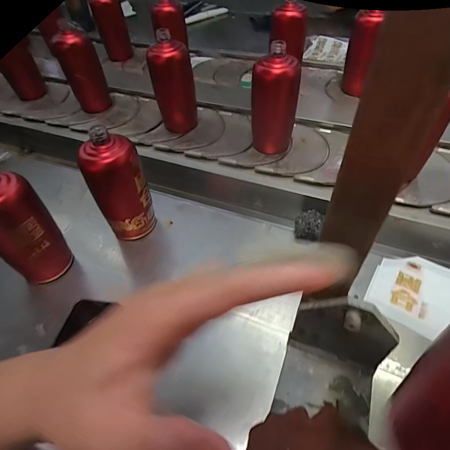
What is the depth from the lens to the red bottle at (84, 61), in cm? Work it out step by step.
Edge pixels: (59, 21), (104, 110)
Real span parallel to the image plane ≈ 23.4 cm
Span in pixels = √((104 − 59)² + (110 − 21)²) = 100 px
Focal length ≈ 310 px
Distance = focal length × real span ÷ span in pixels = 310 × 23.4 ÷ 100 = 72.5 cm
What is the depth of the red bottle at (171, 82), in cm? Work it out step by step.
Edge pixels: (160, 28), (184, 134)
Real span parallel to the image plane ≈ 22.5 cm
Span in pixels = √((184 − 160)² + (134 − 28)²) = 109 px
Distance = focal length × real span ÷ span in pixels = 310 × 22.5 ÷ 109 = 64.0 cm
